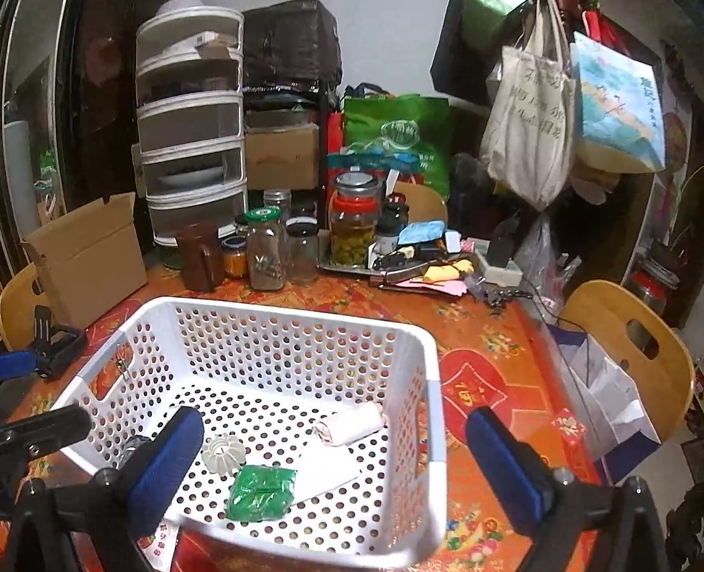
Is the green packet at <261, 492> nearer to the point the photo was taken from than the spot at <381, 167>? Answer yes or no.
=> Yes
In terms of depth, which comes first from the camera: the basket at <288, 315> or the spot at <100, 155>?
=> The basket at <288, 315>
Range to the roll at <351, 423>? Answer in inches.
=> 12.1 in
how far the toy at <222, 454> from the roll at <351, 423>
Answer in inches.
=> 5.8 in
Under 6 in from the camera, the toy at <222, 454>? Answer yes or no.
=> No
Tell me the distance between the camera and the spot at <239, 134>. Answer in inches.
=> 24.9 in
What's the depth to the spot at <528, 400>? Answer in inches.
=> 15.1 in
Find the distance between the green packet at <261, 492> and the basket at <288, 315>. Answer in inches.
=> 7.2 in
